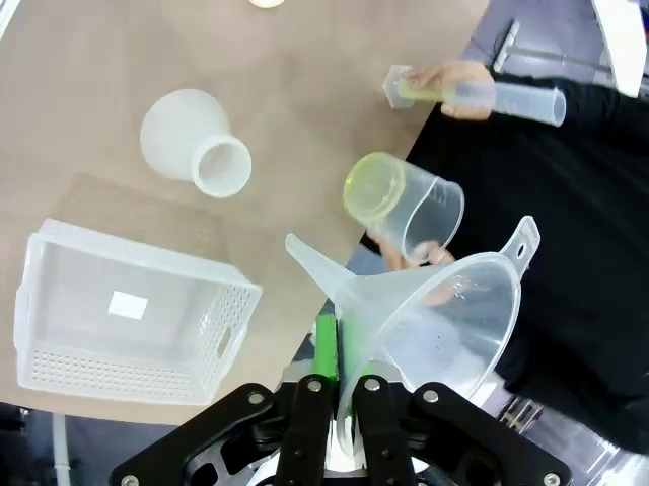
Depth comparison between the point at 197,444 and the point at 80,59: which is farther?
The point at 80,59
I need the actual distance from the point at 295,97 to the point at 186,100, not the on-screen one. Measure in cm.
~14.6 centimeters
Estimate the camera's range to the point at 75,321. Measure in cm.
~40.1 centimeters
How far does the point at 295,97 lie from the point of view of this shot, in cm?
~44.1 centimeters
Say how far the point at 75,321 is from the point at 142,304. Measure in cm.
~10.1 centimeters
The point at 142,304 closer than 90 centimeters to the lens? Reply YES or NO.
YES
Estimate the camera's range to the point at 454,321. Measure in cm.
~15.5 centimeters
